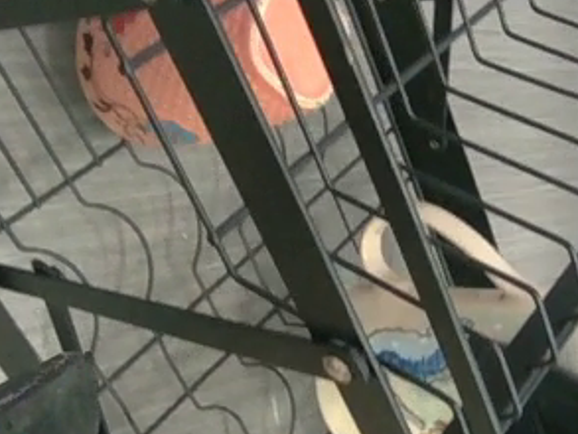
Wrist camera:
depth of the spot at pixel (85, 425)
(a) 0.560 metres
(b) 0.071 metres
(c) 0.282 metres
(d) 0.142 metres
d
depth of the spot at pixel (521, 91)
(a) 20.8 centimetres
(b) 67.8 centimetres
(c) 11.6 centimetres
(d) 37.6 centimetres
b
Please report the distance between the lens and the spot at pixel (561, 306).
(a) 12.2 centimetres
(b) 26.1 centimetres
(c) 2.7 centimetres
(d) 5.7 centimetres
b
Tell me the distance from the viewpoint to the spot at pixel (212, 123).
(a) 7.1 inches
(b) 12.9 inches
a
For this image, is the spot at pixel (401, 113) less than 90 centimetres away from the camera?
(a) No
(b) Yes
b
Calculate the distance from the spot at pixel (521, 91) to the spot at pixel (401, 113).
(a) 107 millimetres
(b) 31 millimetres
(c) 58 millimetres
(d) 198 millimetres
d
